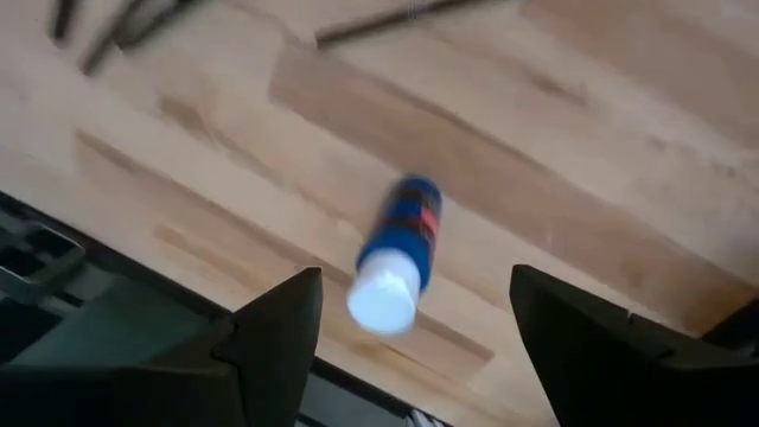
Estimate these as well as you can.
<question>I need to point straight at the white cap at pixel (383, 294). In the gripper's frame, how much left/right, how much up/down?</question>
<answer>left: 1.2 centimetres, down: 2.6 centimetres</answer>
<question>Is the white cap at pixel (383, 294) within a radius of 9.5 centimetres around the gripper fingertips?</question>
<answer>yes</answer>
